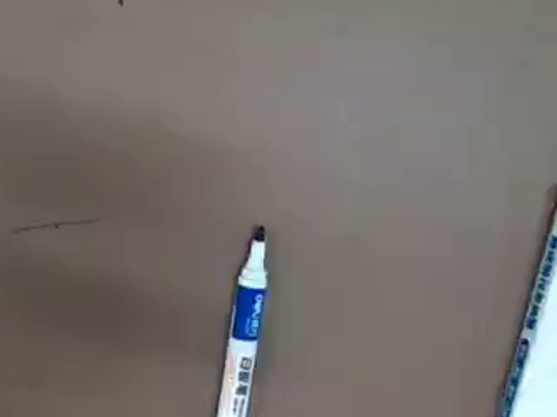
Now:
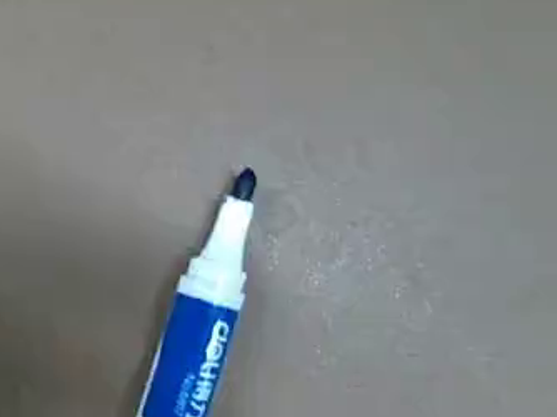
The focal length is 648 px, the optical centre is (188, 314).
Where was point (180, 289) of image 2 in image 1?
[239, 283]
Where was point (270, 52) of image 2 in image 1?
[264, 170]
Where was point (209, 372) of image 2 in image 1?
[256, 316]
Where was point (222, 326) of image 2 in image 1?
[259, 296]
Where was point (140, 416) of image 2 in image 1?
[231, 337]
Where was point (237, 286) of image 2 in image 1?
[264, 278]
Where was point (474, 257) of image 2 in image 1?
[371, 245]
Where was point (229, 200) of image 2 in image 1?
[254, 242]
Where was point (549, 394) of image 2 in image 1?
[414, 300]
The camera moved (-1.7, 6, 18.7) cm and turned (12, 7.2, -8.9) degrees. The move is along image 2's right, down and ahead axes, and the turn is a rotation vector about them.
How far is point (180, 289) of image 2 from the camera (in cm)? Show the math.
Same point in image 1: (239, 283)
Lens distortion: small
With the camera's turn undone = (239, 283) rotated by (-12, -7.2, 8.9) degrees = (151, 421)
Shift in y = 421 - 289 = 132 px
Pixels from centre = 421 - 314 = 107 px
Depth = (focal length * move down - pixels from centre * move ahead) / shift = (648 * 6 - 107 * 18.7) / 132 = (3888 - 2000.9) / 132 = 1887.1 / 132 = 14.3 cm
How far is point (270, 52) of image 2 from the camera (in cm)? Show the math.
Same point in image 1: (264, 170)
Lens distortion: small
With the camera's turn undone = (264, 170) rotated by (-12, -7.2, 8.9) degrees = (192, 315)
Shift in y = 315 - 52 = 263 px
Pixels from centre = 315 - 314 = 1 px
Depth = (focal length * move down - pixels from centre * move ahead) / shift = (648 * 6 - 1 * 18.7) / 263 = (3888 - 18.7) / 263 = 3869.3 / 263 = 14.7 cm
